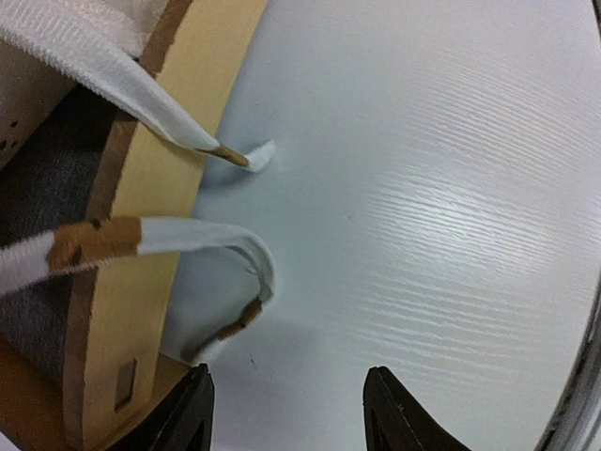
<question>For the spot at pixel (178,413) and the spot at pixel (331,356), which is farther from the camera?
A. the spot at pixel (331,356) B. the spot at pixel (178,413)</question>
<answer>A</answer>
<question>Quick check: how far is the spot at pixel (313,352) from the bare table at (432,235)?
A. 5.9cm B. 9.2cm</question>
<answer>B</answer>
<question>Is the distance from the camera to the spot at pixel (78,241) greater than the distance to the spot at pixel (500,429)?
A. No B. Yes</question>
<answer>A</answer>
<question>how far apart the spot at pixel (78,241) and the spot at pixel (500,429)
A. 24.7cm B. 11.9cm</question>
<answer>A</answer>
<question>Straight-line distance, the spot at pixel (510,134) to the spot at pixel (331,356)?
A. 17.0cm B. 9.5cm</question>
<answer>A</answer>
